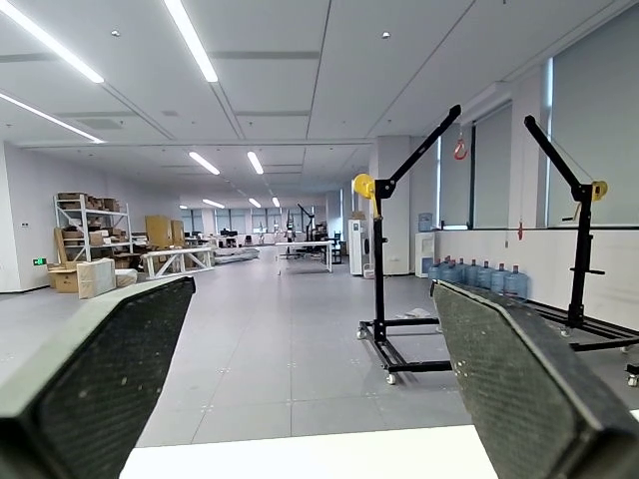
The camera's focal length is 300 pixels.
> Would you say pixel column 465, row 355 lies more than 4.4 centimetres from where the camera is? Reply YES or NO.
YES.
